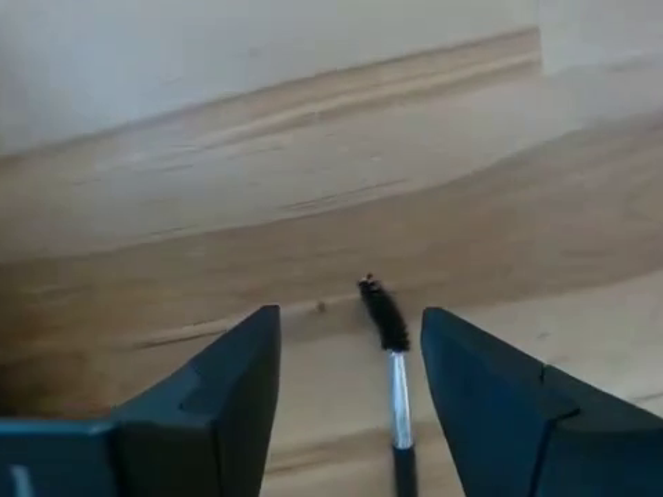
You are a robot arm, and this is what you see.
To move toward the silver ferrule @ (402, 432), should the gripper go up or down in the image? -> down
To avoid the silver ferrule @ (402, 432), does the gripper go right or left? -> left
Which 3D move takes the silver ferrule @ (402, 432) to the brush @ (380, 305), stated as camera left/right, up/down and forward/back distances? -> 0.9 cm left, 4.2 cm up, 1.5 cm back
